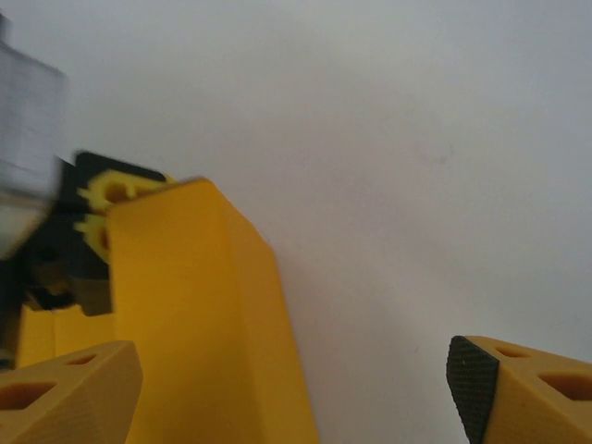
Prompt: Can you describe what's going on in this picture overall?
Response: A yellow-orange, box-like object with a tall, slanting side stands at the lower left in front of a plain pale grey surface. Beside it at the left edge are some black and yellow parts and a blurry grey-white shape. Two orange-tan gripper fingers reach in from the bottom corners.

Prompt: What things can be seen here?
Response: Yellow-orange box-like object, black and yellow parts, blurry grey-white shape, two gripper fingers, pale surface

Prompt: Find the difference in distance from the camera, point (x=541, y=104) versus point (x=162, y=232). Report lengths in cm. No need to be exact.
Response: approximately 9cm

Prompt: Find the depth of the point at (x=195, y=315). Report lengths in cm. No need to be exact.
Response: approximately 11cm

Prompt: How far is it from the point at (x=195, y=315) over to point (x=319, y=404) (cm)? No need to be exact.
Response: approximately 11cm

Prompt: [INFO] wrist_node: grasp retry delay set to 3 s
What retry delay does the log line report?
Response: The log line reports a grasp retry delay of 3 s.

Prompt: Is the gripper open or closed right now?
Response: Open

